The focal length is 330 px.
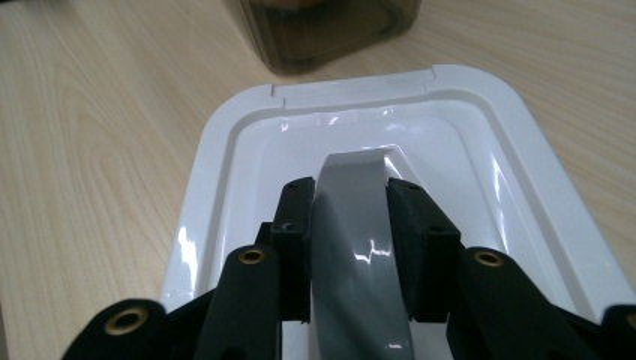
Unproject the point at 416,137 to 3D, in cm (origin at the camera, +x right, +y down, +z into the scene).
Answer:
(5.5, -2.4, 18.2)

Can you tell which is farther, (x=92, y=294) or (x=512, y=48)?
(x=512, y=48)

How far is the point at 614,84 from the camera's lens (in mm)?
199

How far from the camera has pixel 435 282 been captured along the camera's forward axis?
0.238 ft

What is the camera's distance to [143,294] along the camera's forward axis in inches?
6.11

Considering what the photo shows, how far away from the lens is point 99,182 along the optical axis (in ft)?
0.651

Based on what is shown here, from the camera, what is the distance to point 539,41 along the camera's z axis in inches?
9.04

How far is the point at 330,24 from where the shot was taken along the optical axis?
211 mm

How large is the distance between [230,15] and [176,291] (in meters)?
0.252

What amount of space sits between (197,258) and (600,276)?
0.168 meters

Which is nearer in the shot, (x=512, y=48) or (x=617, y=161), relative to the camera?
(x=617, y=161)

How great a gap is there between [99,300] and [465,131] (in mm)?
208

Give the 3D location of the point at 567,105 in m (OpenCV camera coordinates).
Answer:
(0.150, -0.044, 0.194)

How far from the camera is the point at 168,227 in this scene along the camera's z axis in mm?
175

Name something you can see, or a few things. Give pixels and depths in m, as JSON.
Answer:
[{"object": "lid", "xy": [225, 164], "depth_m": 0.180}, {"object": "handle", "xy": [353, 248], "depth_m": 0.084}]

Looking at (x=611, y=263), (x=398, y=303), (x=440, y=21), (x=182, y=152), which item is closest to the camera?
(x=398, y=303)

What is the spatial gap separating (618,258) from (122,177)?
10.23 inches

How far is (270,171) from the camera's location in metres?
0.179
